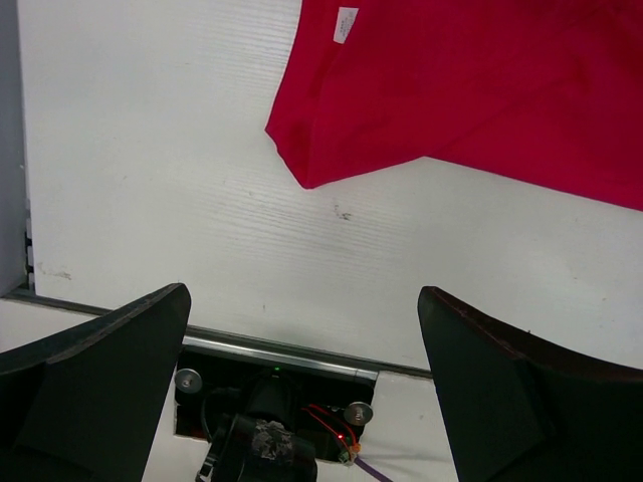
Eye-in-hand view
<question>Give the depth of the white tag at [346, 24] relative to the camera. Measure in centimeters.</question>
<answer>29.0 centimetres</answer>
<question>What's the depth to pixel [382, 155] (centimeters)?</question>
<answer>31.7 centimetres</answer>
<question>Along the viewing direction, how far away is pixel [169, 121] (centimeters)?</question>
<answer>32.6 centimetres</answer>
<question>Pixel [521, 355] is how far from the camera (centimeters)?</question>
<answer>7.9 centimetres</answer>
